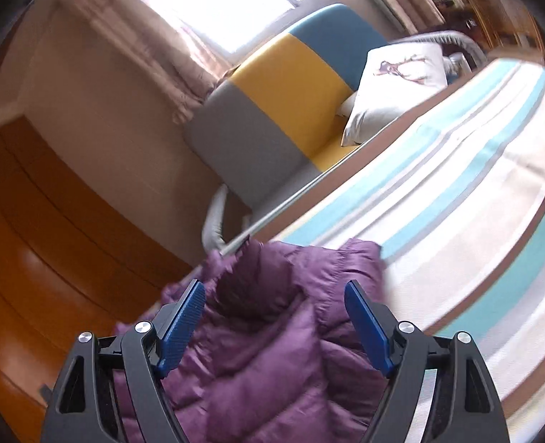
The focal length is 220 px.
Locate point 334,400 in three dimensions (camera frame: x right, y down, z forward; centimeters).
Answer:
(4.4, 12.8, 11.3)

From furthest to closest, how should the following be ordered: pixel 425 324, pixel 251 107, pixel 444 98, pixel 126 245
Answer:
pixel 126 245 > pixel 251 107 > pixel 444 98 > pixel 425 324

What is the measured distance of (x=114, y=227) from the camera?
1.317 metres

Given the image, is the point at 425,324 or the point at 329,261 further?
the point at 329,261

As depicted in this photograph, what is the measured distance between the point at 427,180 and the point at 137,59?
1.280 m

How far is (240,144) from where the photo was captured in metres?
0.937

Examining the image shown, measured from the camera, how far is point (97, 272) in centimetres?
101.7

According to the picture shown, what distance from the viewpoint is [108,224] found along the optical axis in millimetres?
1282

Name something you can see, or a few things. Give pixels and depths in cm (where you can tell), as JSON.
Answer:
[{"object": "bed", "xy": [454, 202], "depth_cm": 14.0}, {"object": "white pillow", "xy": [393, 91], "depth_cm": 43.7}, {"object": "jacket", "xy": [275, 345]}]

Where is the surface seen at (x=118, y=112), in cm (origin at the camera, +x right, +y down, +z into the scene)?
(-98.8, -69.9, 102.1)

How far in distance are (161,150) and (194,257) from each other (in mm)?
879

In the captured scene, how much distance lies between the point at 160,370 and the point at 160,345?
0.011m

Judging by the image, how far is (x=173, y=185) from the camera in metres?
1.350

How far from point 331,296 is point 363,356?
5.4cm

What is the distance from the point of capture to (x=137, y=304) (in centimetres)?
114.0

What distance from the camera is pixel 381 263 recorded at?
168mm

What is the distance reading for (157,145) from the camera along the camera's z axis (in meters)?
1.193

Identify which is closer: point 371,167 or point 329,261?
point 329,261
